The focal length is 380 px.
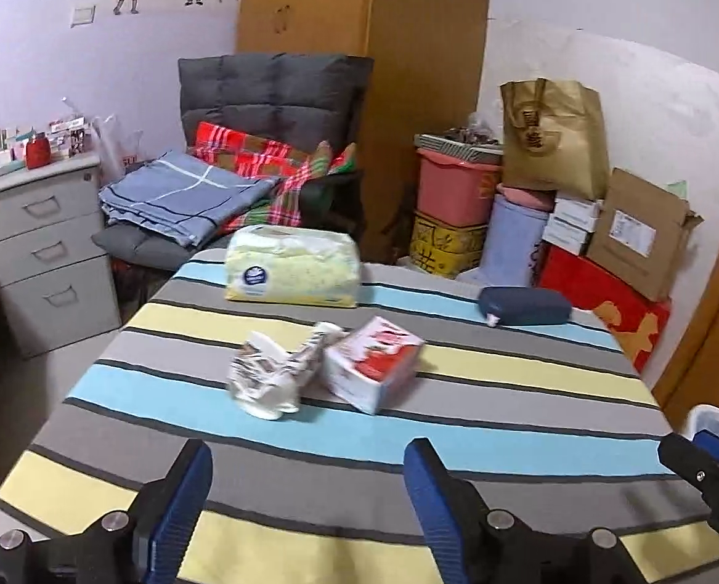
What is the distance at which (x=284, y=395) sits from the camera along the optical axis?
8.87 inches

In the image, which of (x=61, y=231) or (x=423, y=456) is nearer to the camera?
(x=423, y=456)

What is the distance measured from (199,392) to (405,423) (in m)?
0.153

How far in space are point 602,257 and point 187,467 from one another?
3.423 feet

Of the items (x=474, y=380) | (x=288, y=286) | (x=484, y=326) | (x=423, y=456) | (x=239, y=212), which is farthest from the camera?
(x=239, y=212)

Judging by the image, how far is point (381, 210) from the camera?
3.734ft

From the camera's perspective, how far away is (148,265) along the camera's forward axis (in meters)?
0.616

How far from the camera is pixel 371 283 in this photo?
1.463 feet

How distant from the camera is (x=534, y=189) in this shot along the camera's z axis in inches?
37.76

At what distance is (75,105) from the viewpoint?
3.085 feet

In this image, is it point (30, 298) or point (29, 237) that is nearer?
point (29, 237)

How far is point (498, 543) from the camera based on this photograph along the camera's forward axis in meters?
0.065

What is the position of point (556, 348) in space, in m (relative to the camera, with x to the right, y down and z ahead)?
(0.229, 0.057, 0.391)

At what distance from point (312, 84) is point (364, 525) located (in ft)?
2.625

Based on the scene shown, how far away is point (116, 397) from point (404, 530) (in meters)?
0.220

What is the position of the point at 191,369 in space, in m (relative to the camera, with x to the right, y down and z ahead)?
(-0.131, 0.059, 0.272)

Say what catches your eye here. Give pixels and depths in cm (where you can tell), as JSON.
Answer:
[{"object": "counter", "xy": [501, 408], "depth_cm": 29.0}, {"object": "dark blue long case", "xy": [522, 306], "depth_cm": 42.2}, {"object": "grey drawer cabinet", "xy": [51, 260], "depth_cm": 80.5}, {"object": "crumpled white printed wrapper", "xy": [273, 371]}]

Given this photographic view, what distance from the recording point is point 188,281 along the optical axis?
1.286 ft
